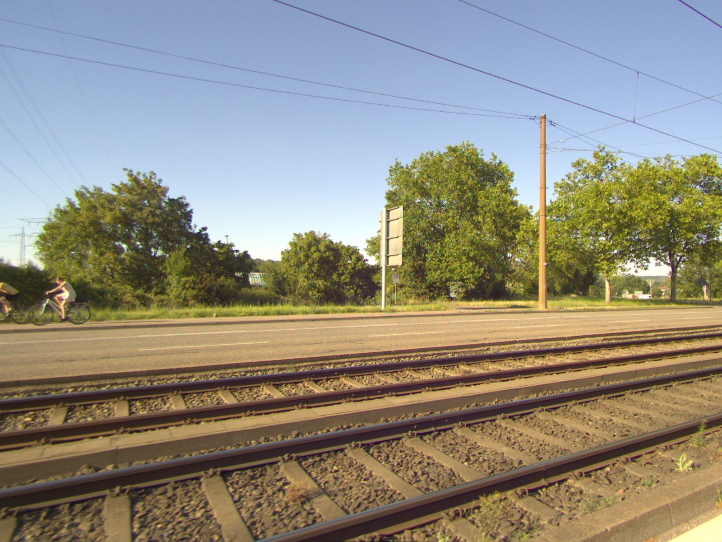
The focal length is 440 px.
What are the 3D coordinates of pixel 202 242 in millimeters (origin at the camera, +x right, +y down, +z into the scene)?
(-11859, -2039, 33836)

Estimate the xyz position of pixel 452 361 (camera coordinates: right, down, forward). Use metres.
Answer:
(1.86, 1.76, 8.90)

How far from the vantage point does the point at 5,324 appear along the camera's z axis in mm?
14521

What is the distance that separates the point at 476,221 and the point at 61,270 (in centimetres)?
3669

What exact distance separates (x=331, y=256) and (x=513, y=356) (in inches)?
885

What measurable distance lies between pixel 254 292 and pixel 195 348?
737 inches

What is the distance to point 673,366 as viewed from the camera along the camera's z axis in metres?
8.48

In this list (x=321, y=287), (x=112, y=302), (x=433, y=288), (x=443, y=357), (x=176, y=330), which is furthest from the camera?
(x=433, y=288)

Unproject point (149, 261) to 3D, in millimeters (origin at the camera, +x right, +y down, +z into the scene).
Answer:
(-12323, -537, 26424)

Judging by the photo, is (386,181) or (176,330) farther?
(386,181)

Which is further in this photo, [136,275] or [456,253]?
[456,253]

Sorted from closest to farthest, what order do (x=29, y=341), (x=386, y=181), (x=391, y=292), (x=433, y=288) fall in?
1. (x=29, y=341)
2. (x=391, y=292)
3. (x=433, y=288)
4. (x=386, y=181)

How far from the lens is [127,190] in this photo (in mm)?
30230

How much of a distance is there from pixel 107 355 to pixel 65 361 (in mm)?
736

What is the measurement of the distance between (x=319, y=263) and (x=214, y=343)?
2067cm

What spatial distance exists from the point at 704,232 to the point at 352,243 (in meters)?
35.0

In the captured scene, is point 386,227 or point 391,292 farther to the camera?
point 391,292

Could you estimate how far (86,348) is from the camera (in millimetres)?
10237

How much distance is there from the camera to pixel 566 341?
453 inches

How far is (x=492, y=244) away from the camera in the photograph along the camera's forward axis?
43449 millimetres

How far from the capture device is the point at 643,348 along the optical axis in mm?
10859

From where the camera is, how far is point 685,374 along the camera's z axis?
749 cm

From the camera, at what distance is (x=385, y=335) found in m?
12.4
